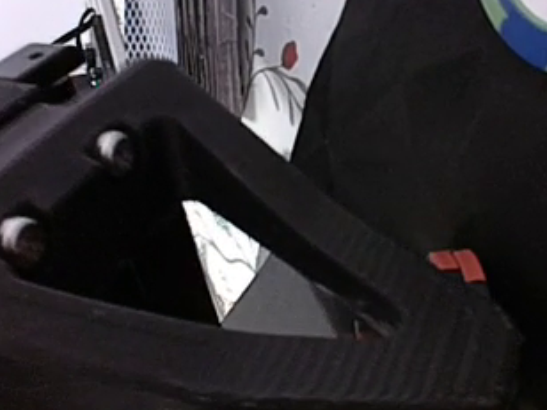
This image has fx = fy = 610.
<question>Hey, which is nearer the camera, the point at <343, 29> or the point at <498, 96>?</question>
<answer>The point at <498, 96>.</answer>
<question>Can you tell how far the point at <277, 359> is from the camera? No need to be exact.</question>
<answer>7 centimeters.</answer>
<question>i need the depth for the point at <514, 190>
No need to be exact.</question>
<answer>9 centimeters.</answer>
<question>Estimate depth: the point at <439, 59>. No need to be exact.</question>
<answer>10 centimeters.</answer>
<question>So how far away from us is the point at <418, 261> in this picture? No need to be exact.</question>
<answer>8 centimeters.</answer>
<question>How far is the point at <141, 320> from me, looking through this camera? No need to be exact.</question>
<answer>7 centimeters.</answer>
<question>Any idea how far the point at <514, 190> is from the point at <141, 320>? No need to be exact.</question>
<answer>6 centimeters.</answer>
